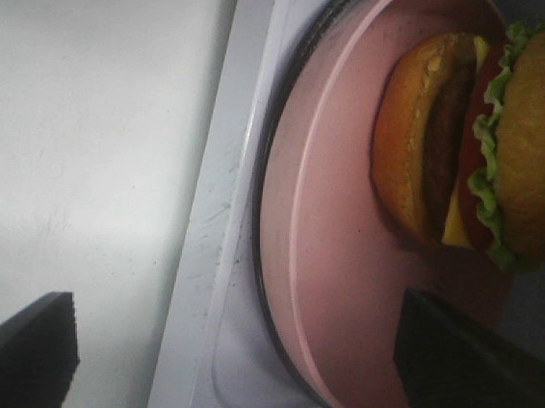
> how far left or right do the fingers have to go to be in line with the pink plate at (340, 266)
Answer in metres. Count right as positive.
0.053
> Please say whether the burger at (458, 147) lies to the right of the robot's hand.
yes
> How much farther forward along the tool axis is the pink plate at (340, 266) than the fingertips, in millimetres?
108
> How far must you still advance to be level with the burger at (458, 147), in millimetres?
98
